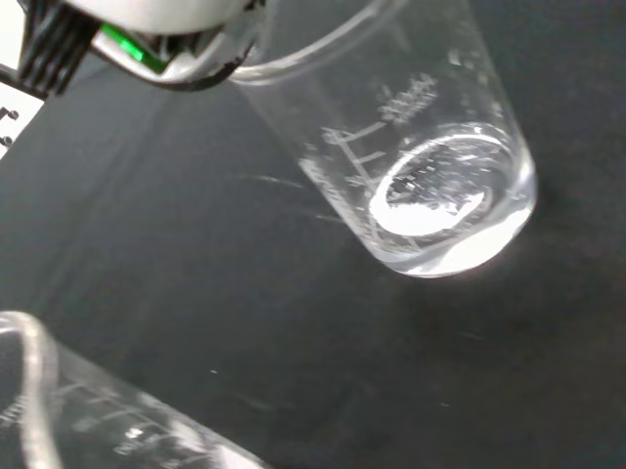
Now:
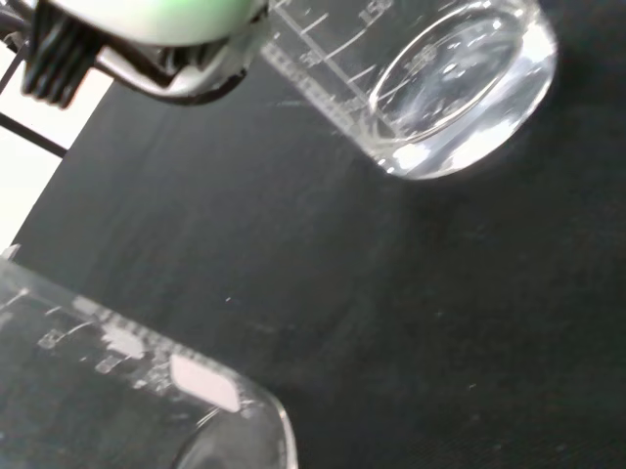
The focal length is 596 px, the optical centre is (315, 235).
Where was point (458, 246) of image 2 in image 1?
[458, 345]
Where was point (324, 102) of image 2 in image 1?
[347, 209]
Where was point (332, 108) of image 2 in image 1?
[352, 215]
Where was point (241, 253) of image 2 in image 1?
[224, 323]
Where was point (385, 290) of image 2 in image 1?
[389, 379]
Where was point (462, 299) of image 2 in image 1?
[466, 395]
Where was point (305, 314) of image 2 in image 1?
[305, 393]
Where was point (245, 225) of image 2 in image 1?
[226, 294]
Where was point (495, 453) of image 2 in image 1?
out of view
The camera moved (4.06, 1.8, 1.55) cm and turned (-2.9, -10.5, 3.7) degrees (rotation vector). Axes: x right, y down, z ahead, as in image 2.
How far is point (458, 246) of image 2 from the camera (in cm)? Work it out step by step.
Match in image 1: (458, 345)
Lens distortion: small
Without the rotation = (458, 345) rotated by (2.9, 10.5, -3.7) degrees = (585, 306)
Shift in x = 585 - 458 = 127 px
Pixels from centre = 585 - 315 = 270 px
Depth = (focal length * move right - pixels from centre * move ahead) / shift = (596 * 4.06 - 270 * 1.55) / 127 = (2419.76 - 418.5) / 127 = 2001.26 / 127 = 15.8 cm
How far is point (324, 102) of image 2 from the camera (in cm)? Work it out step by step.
Match in image 1: (347, 209)
Lens distortion: small
Without the rotation = (347, 209) rotated by (2.9, 10.5, -3.7) degrees = (456, 172)
Shift in x = 456 - 324 = 132 px
Pixels from centre = 456 - 315 = 141 px
Depth = (focal length * move right - pixels from centre * move ahead) / shift = (596 * 4.06 - 141 * 1.55) / 132 = (2419.76 - 218.55) / 132 = 2201.21 / 132 = 16.7 cm
